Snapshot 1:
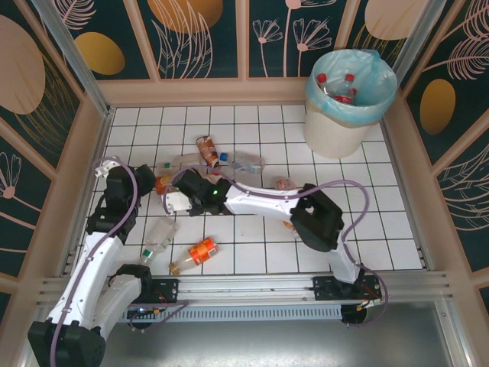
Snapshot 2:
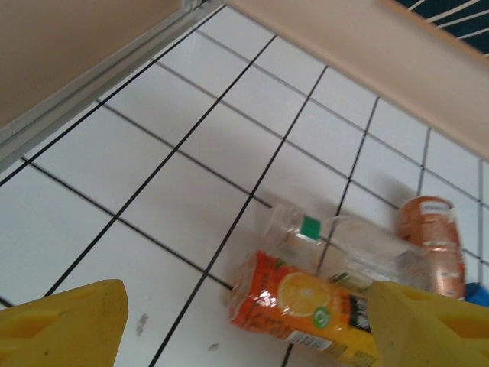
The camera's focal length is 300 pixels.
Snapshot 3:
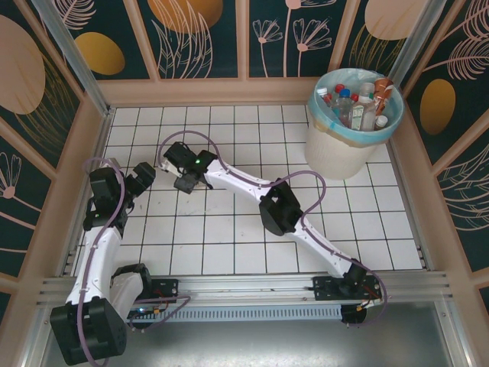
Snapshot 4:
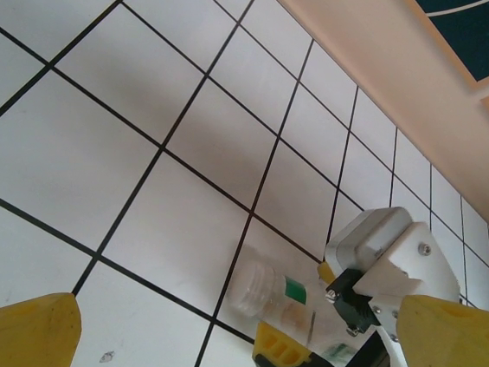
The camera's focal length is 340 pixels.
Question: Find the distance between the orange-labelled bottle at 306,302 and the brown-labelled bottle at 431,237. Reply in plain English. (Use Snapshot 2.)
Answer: Looks like 17.3 cm.

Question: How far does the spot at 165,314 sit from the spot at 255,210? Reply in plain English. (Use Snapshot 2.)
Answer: Somewhere around 13.7 cm.

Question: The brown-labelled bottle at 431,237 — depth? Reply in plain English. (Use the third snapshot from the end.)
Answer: 31.3 cm.

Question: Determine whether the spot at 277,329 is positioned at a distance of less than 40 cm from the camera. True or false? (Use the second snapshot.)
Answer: True

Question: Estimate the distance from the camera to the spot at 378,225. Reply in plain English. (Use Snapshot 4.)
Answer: The spot at 378,225 sits about 15.7 cm away.

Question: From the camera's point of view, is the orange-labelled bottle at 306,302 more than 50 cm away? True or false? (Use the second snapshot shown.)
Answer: False

